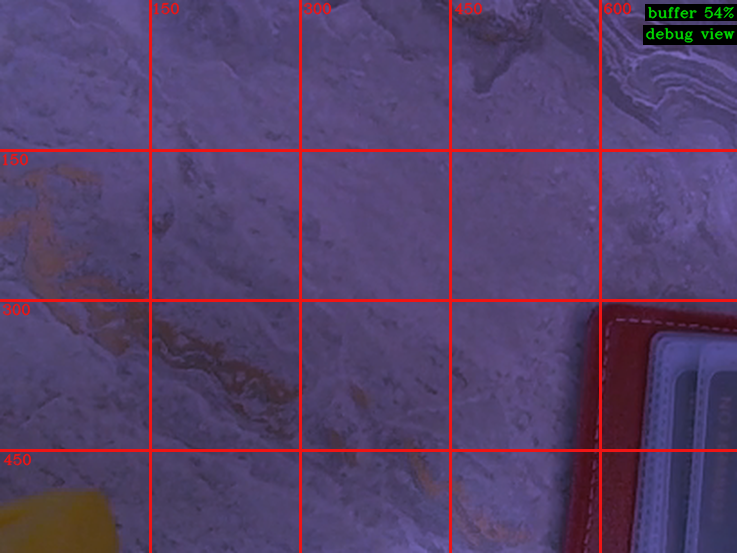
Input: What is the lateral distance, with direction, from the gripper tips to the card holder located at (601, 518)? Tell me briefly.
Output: 2.8 cm to the right or so.
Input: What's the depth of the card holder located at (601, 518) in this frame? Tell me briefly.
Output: Its depth is about 14.6 cm.
